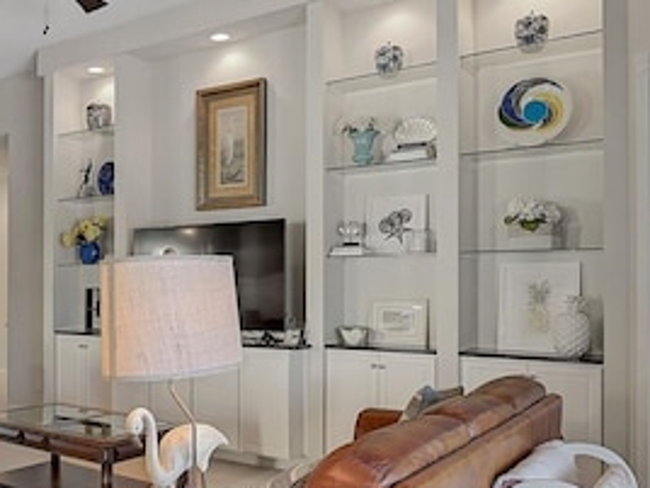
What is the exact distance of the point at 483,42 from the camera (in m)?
4.81

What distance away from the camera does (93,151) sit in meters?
6.00

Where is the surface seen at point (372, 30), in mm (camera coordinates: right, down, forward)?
(266, -1397, 5139)

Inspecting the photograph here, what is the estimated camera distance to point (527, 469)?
7.46 feet

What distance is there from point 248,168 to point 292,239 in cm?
64

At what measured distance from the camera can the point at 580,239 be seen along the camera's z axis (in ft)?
14.6

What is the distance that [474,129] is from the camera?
468cm

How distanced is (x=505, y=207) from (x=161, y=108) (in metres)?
2.72

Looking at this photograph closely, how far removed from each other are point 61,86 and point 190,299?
5.06 metres

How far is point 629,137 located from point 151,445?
3278 millimetres

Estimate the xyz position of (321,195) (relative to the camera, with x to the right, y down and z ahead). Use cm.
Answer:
(-5, -30, 483)

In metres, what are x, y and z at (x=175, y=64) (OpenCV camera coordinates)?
(-1.18, -1.40, 5.75)

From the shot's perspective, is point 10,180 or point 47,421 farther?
point 10,180

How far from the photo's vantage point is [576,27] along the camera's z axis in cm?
458

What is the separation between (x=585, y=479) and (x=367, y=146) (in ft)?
8.18

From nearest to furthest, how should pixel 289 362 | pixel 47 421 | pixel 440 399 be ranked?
pixel 440 399, pixel 47 421, pixel 289 362

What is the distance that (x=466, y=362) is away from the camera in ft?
14.3

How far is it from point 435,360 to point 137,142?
9.22 ft

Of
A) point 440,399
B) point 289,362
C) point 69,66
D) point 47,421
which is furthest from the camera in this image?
point 69,66

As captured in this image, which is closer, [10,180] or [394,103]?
[394,103]

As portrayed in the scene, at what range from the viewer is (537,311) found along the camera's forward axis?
14.7 ft

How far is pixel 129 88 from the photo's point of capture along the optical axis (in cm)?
561

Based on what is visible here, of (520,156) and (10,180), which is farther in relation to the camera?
(10,180)
